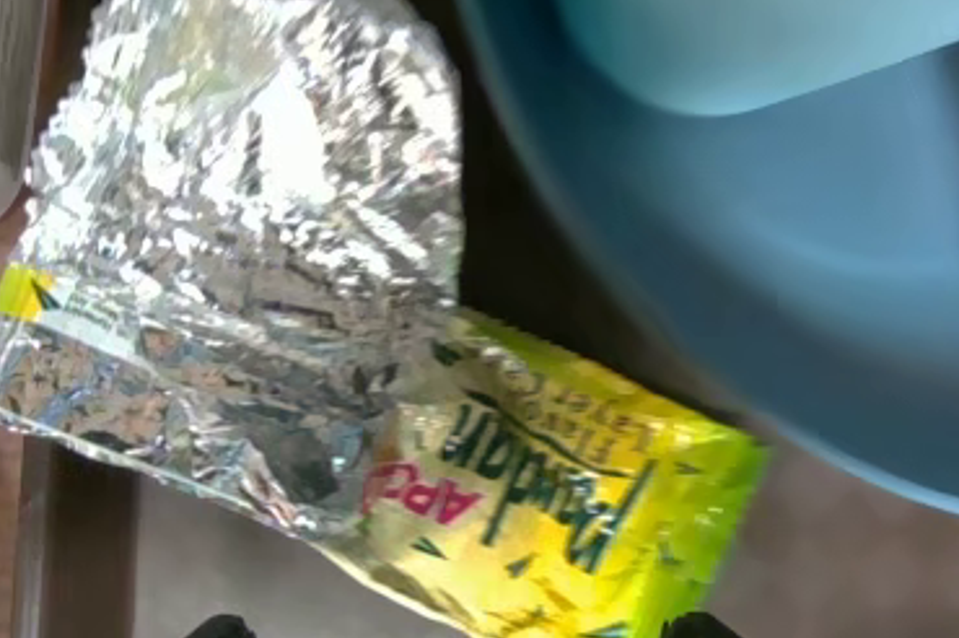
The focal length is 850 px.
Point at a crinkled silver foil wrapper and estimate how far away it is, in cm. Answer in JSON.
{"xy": [265, 260], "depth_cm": 11.6}
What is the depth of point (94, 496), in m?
0.143
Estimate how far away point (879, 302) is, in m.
0.163
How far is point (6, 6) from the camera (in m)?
0.121
